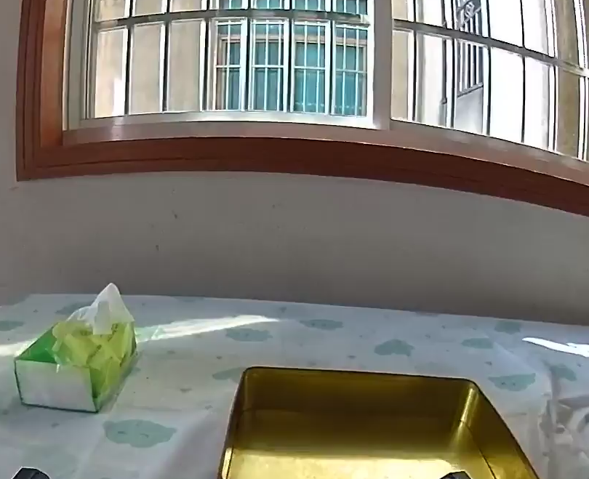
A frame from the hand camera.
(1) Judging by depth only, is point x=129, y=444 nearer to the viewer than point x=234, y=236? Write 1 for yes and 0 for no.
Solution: 1
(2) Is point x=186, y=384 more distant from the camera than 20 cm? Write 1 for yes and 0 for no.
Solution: 1
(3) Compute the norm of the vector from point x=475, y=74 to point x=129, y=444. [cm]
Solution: 108.7 cm
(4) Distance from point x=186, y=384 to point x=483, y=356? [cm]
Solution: 42.3 cm
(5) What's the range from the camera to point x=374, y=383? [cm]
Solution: 41.9 cm
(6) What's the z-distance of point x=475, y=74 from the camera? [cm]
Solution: 101.6 cm
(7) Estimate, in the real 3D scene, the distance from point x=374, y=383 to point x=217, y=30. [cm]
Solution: 92.9 cm
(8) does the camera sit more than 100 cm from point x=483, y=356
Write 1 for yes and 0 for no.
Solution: 0
